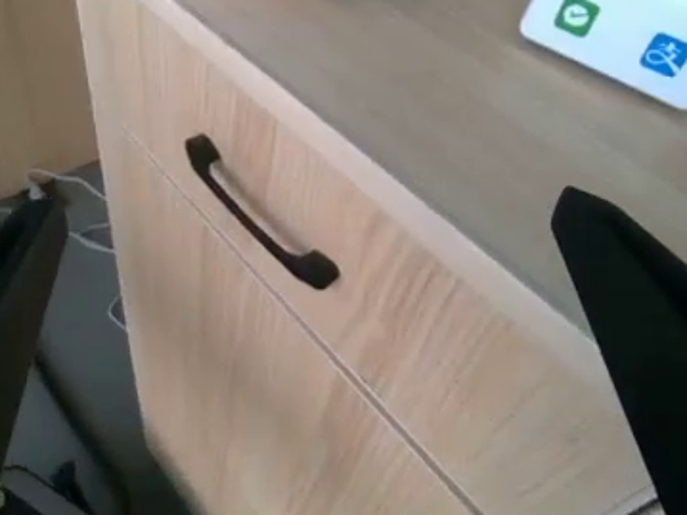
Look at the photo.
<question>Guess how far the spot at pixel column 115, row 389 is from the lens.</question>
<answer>118.0 centimetres</answer>
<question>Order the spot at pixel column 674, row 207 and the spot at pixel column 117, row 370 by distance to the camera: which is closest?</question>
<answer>the spot at pixel column 674, row 207</answer>
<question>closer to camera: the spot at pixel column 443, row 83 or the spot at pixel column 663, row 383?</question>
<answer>the spot at pixel column 663, row 383</answer>
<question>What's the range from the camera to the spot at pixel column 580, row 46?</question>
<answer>27.0 centimetres</answer>
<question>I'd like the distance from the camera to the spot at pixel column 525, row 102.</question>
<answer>26.5 centimetres</answer>
